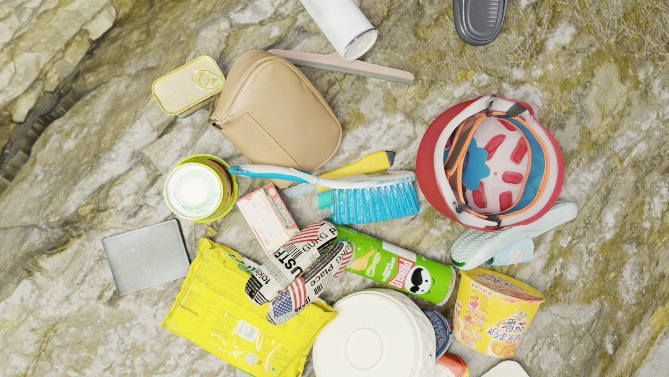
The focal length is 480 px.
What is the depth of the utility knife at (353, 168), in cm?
80.3
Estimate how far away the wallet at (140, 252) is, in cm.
76.3
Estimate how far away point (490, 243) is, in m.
0.778
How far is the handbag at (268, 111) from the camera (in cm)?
72.2
